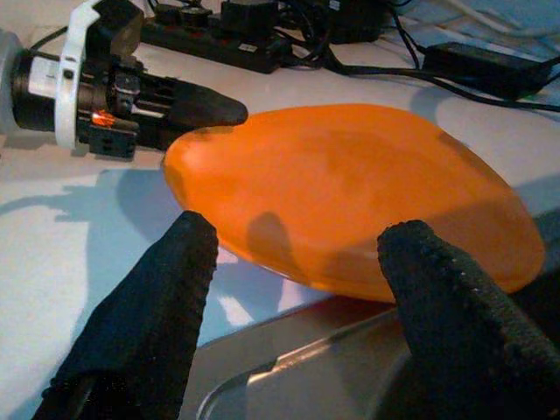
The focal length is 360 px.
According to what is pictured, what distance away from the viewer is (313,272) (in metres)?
0.172

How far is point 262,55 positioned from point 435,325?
0.415 metres

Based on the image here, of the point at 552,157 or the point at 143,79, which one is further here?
the point at 552,157

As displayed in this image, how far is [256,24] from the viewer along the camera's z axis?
0.429m

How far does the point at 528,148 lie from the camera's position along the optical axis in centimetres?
31.3

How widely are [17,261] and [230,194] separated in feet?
0.400

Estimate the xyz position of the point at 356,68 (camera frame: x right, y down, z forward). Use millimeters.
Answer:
(95, -169, 431)

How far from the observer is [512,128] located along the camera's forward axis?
345 mm

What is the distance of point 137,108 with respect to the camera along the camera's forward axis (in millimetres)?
220

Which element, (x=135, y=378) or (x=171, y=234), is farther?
(x=171, y=234)

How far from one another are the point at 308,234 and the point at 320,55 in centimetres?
33.7

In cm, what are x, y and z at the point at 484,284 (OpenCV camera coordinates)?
(4.0, 1.6, 6.7)

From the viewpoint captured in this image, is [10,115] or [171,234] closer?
[171,234]

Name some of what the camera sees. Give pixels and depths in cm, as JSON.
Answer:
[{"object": "plate", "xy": [350, 193], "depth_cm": 21.9}]

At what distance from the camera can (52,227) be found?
208mm

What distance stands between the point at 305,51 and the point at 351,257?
38.8 cm

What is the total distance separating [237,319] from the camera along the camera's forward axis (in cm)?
16.3

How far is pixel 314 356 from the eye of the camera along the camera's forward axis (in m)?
0.151
